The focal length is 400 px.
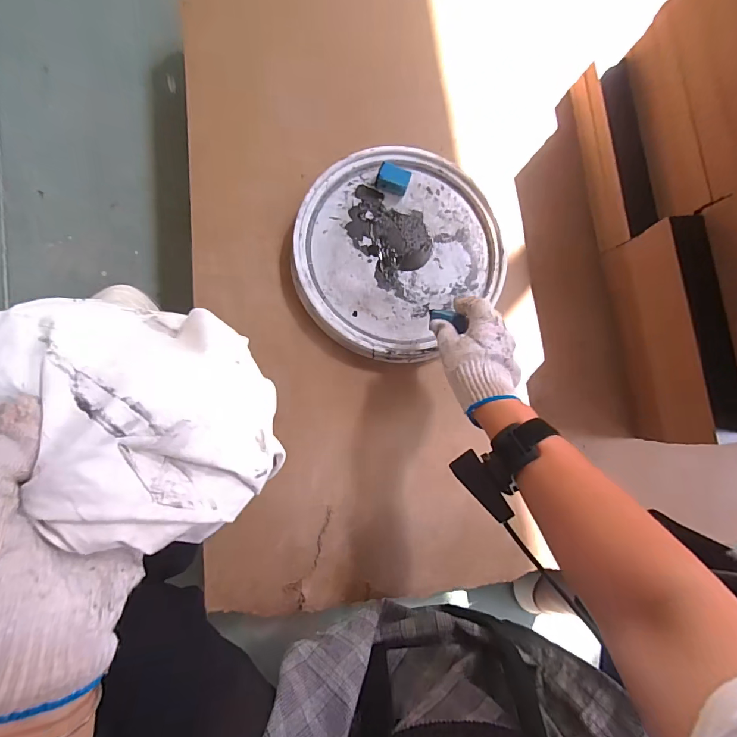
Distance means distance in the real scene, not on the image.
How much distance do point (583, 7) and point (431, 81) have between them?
58.1cm

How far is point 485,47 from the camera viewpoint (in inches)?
32.70

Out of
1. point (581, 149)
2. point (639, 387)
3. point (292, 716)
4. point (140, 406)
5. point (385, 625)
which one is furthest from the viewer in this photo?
point (581, 149)

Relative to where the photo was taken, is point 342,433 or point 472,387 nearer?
point 472,387

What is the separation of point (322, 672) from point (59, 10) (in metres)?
1.161

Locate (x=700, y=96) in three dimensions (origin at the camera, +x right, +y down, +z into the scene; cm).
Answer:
(41.4, -33.9, 50.0)

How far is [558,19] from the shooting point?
88.5cm

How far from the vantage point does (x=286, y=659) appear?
363 millimetres

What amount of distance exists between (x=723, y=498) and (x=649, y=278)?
378 millimetres

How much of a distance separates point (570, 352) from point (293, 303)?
40.5 centimetres

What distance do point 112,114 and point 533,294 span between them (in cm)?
84.2

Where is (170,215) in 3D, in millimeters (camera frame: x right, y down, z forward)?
(-343, -266, 695)

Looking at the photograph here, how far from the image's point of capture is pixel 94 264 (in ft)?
2.200

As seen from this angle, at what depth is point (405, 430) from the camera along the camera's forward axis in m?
0.545

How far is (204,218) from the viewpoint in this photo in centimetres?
54.5

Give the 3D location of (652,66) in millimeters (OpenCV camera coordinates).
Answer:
(395, -421, 558)

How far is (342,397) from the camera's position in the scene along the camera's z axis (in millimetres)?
545

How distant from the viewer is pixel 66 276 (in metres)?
0.654

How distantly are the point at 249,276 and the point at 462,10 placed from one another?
3.147 feet

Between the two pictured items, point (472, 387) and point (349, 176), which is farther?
point (349, 176)

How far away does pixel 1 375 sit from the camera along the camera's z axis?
0.181 m

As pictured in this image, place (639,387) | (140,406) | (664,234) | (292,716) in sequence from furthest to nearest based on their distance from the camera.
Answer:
(639,387), (664,234), (292,716), (140,406)

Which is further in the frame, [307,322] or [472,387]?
[307,322]
